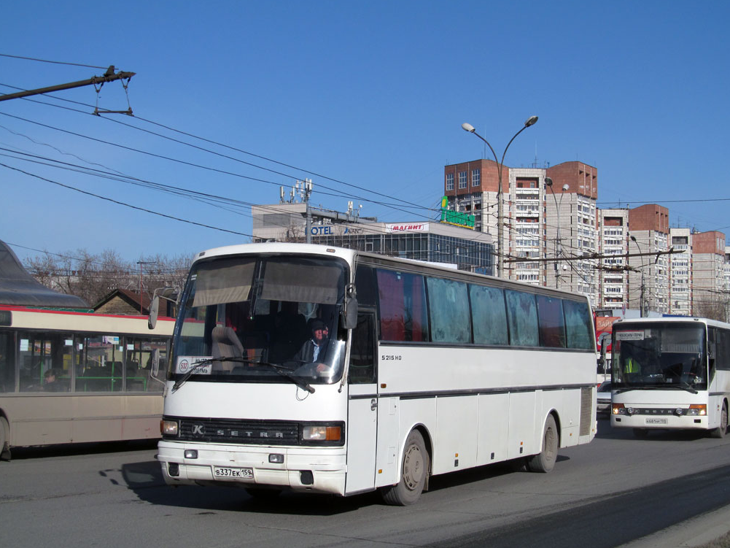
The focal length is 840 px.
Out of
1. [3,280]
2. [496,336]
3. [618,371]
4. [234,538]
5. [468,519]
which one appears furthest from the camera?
[618,371]

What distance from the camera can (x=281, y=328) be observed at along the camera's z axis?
9.29 meters

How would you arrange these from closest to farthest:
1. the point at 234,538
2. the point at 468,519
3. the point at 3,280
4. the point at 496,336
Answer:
1. the point at 234,538
2. the point at 468,519
3. the point at 496,336
4. the point at 3,280

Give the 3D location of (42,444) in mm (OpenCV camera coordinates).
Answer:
(-6068, 3213, 15959)

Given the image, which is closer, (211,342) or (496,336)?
(211,342)

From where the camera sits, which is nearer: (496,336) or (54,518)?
(54,518)

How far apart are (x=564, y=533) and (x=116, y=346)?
1165cm

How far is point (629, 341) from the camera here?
23.1m

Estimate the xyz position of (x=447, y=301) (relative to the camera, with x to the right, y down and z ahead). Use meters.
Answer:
(1.17, 0.39, 11.94)

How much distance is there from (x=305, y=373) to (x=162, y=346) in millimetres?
10598

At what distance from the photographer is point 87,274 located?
6878 centimetres

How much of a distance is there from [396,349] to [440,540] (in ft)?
8.65

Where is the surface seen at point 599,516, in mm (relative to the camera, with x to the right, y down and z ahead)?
(2818, 2915, 10109)

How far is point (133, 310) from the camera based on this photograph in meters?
49.4

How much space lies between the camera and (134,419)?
17.9 meters

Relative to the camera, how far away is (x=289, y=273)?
9.55 meters

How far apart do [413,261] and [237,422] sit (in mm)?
3377

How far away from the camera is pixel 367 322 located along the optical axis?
32.3 ft

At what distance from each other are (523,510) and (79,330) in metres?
10.3

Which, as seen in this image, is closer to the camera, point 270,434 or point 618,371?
point 270,434

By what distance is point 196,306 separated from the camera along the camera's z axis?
389 inches

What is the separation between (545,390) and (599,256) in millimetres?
12082

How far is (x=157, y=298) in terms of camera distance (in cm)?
1020
